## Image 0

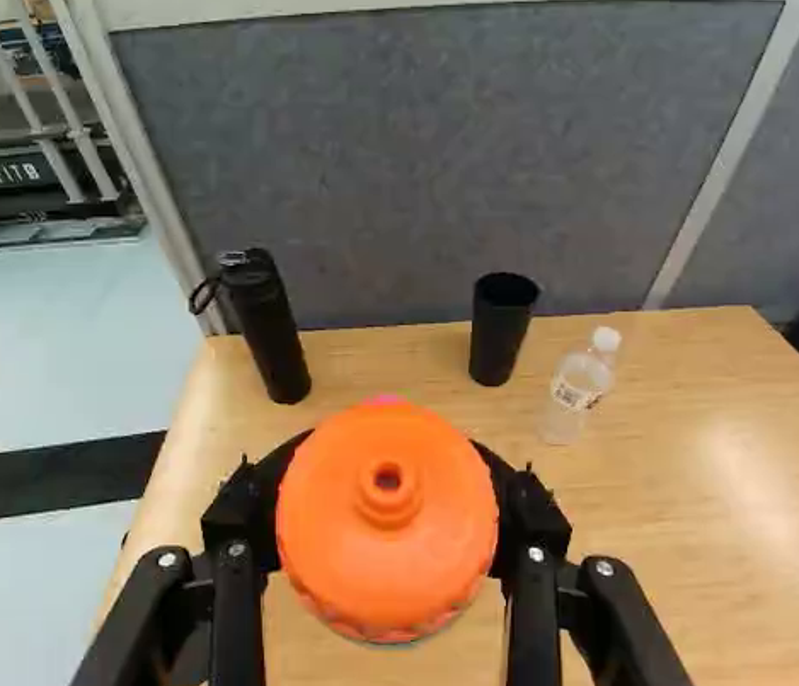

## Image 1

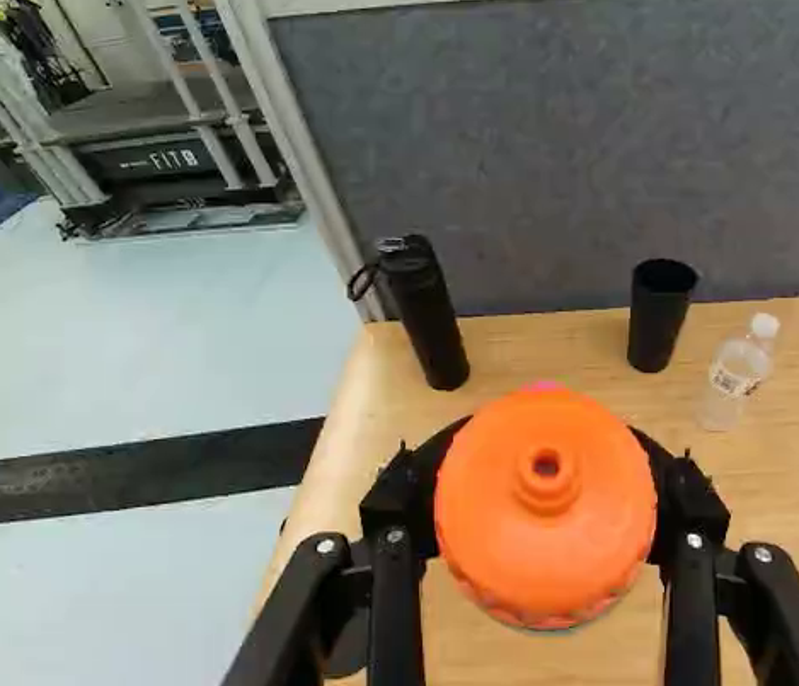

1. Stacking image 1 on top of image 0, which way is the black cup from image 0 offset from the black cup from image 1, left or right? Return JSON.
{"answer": "left"}
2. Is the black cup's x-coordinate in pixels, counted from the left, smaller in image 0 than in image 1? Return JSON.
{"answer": "yes"}
